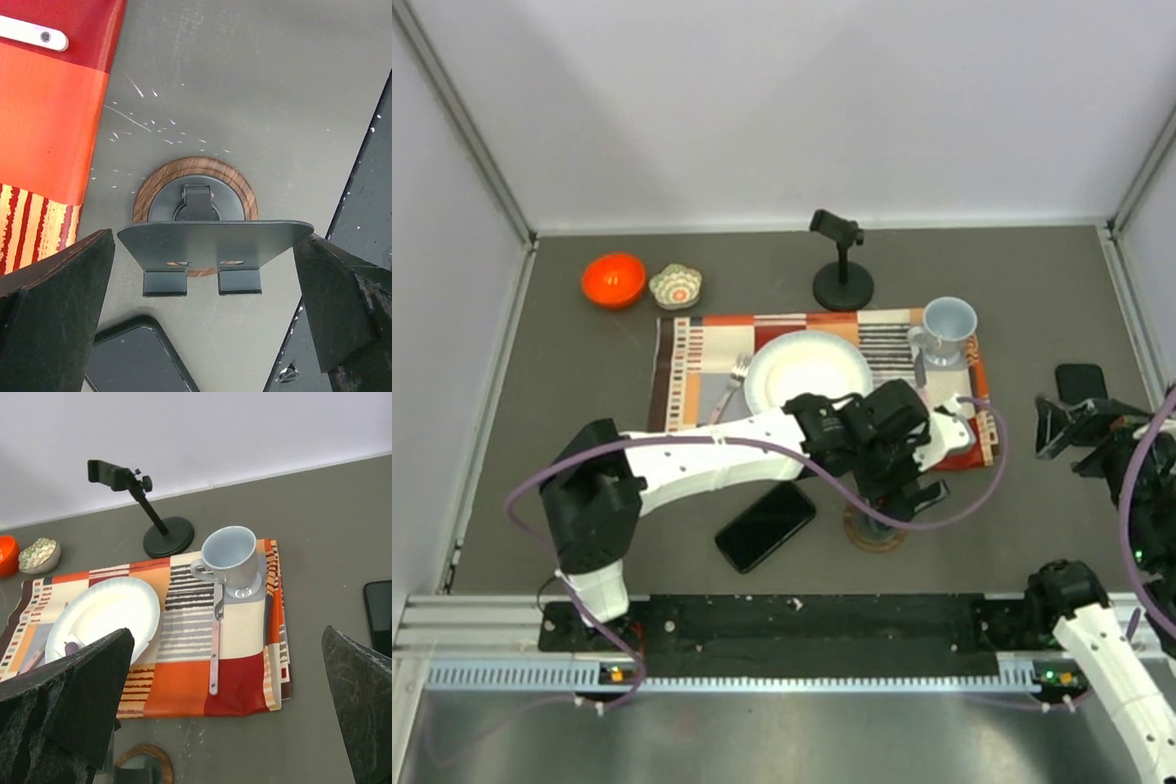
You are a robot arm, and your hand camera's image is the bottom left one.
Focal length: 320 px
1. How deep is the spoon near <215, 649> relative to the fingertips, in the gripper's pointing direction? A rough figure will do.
Something like 7 inches.
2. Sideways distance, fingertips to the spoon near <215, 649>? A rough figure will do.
That's 1 inch left.
